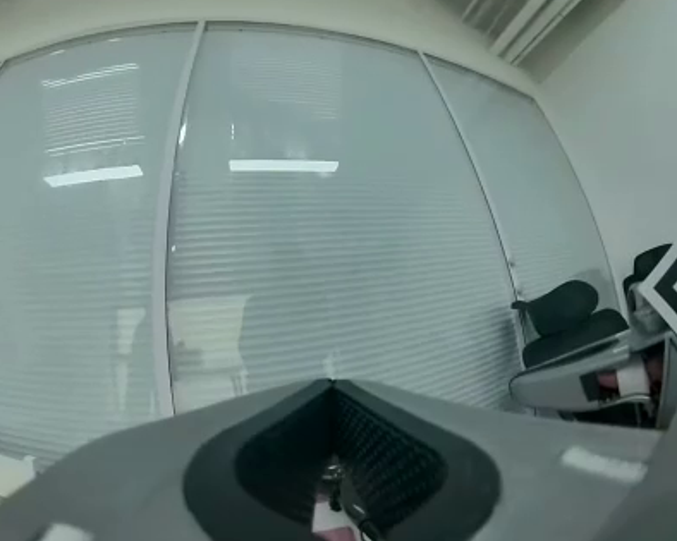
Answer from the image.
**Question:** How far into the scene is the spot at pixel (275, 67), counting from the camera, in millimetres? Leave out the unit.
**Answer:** 770

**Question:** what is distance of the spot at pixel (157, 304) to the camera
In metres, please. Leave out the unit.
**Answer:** 0.512

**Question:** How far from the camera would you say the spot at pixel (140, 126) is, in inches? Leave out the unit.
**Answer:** 22.9

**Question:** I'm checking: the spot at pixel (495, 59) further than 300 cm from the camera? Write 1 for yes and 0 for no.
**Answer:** 0

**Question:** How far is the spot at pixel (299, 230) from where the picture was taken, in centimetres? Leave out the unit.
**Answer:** 66.4

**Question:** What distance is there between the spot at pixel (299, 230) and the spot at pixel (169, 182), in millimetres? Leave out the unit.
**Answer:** 374

